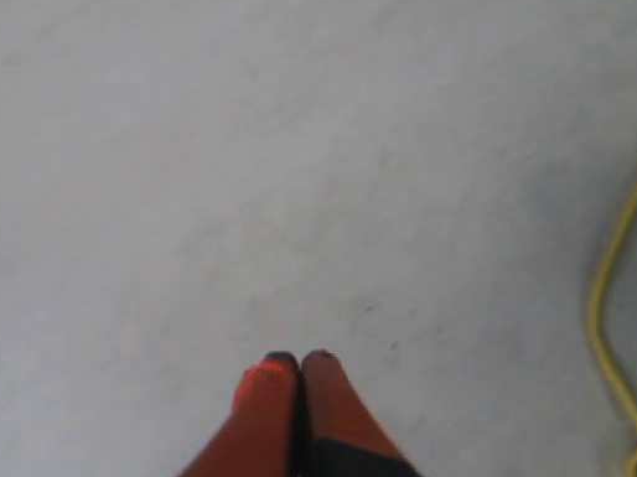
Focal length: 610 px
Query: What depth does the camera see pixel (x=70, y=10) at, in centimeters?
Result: Approximately 27.0 centimeters.
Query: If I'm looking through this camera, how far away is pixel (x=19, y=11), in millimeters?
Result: Close to 270 millimeters.
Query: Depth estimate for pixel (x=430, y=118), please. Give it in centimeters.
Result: About 26.4 centimeters from the camera.
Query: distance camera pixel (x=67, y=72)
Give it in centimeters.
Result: It's roughly 26.6 centimeters from the lens.
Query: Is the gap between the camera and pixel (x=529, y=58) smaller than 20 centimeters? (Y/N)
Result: N.
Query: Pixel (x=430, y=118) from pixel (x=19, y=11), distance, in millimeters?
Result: Roughly 189 millimeters.
